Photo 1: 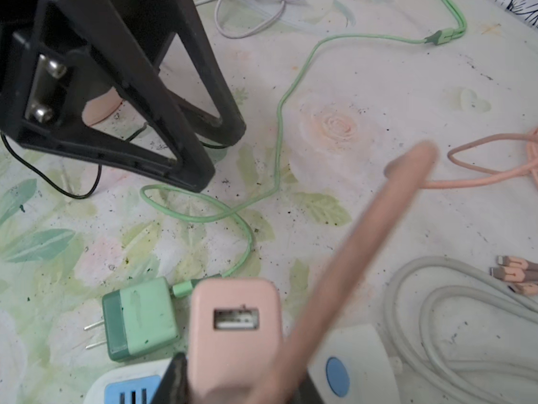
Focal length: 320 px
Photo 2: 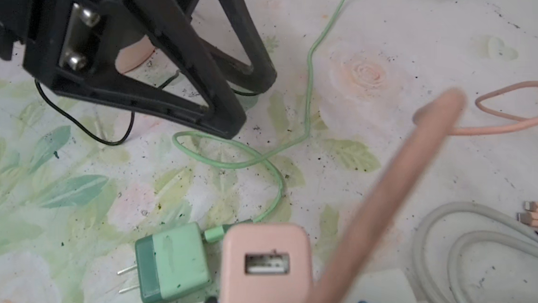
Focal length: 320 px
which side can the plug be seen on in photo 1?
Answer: left
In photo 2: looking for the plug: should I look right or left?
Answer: left
